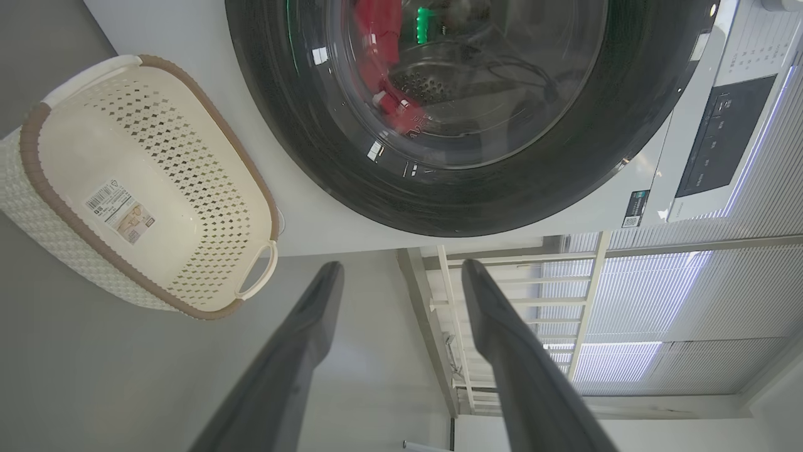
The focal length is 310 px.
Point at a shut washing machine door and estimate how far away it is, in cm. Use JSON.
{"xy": [350, 156], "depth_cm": 41.5}
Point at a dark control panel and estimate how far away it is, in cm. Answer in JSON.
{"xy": [721, 144], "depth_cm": 37.4}
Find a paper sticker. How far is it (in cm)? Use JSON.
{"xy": [118, 210], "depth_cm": 40.9}
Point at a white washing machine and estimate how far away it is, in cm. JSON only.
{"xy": [157, 24], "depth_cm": 36.5}
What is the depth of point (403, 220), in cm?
45.5
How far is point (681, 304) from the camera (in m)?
1.878
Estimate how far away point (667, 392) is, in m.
2.572
